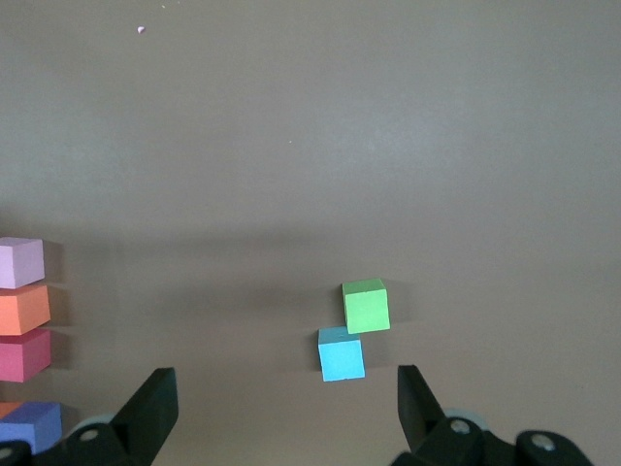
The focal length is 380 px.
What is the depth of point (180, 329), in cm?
60.1
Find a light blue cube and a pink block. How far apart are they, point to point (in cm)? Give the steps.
Light blue cube: pixel (340, 347), depth ≈ 54.2 cm
Pink block: pixel (24, 353), depth ≈ 55.8 cm
Gap across the image ≈ 47.2 cm
Depth gap = 55.8 − 54.2 = 1.6 cm
Straight-line distance = √(gap across the image² + depth gap²) = √(47.2² + 1.6²) = 47.2 cm
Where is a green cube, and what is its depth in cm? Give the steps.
Location: (365, 296)
Opposite edges: (363, 280), (369, 331)
Apparent span = √((369 − 363)² + (331 − 280)²) = 51 px
Real span ≈ 7.3 cm
Depth = focal length × real span / apparent span = 380 × 7.3 / 51 = 54.4 cm
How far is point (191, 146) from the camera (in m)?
0.560
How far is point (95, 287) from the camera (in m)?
0.595
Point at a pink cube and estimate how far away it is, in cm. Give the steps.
Location: (20, 254)
Opposite edges: (22, 239), (22, 285)
Apparent span = 285 − 239 = 46 px
Real span ≈ 7.0 cm
Depth = focal length × real span / apparent span = 380 × 7.0 / 46 = 57.8 cm
